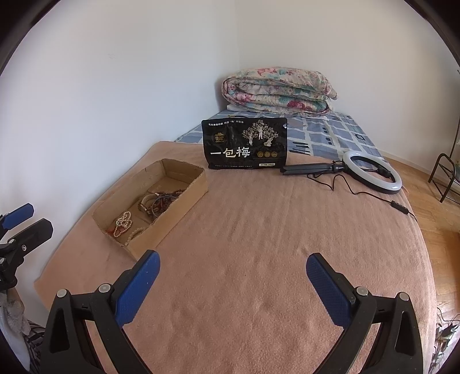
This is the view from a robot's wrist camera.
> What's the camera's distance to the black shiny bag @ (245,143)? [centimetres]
Around 48cm.
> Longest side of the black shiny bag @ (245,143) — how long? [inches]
Estimated 9in.
